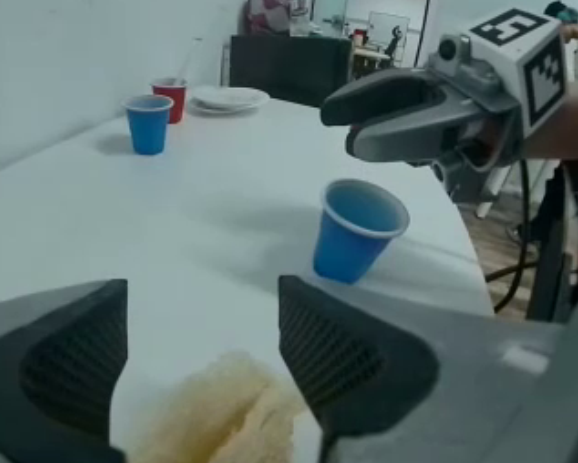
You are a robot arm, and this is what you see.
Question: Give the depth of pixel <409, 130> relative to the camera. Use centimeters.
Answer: 17.3cm

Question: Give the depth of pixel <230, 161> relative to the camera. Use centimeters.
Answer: 39.0cm

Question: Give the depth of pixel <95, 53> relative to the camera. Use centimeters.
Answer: 32.0cm

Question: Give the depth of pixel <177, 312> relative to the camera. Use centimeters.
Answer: 20.9cm

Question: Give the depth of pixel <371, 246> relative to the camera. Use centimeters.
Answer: 22.7cm

